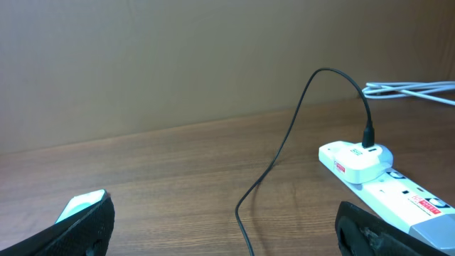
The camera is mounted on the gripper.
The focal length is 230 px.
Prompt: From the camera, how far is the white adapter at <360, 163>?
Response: 11.5 in.

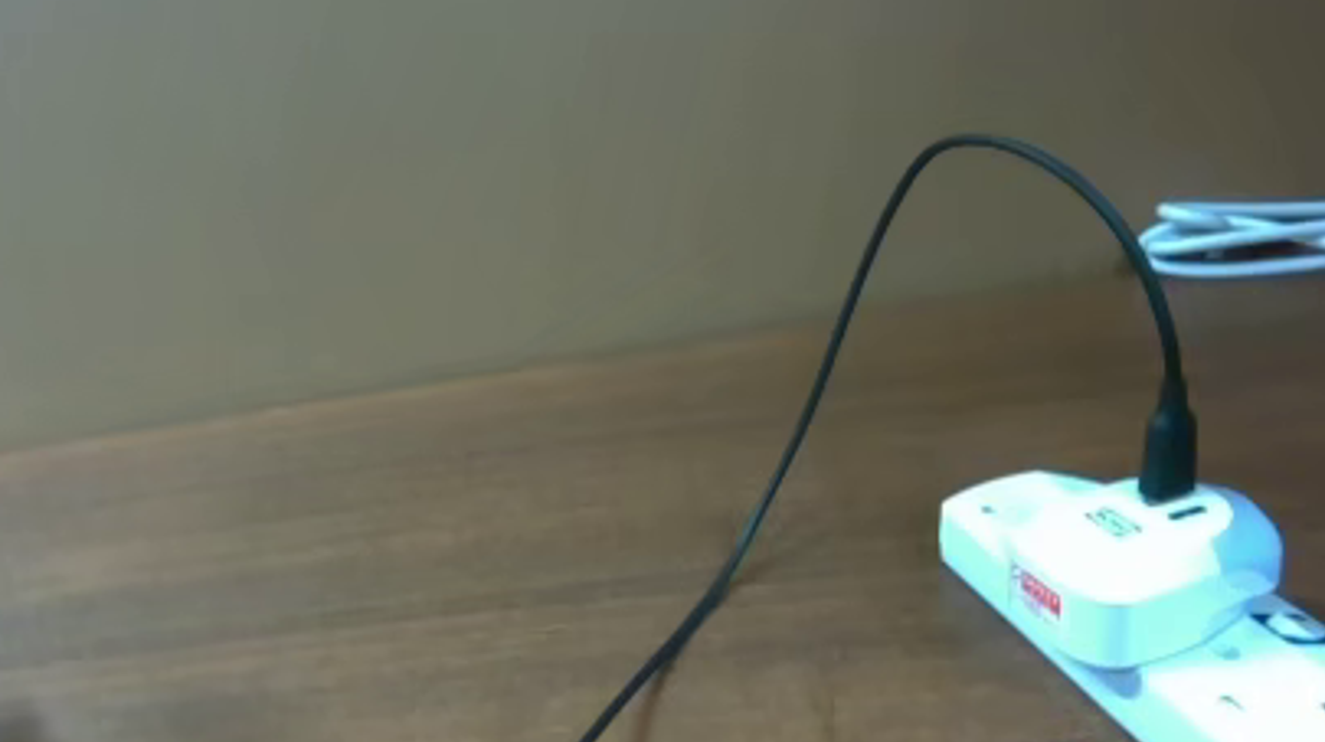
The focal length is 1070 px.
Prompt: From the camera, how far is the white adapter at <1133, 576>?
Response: 11.4 in.

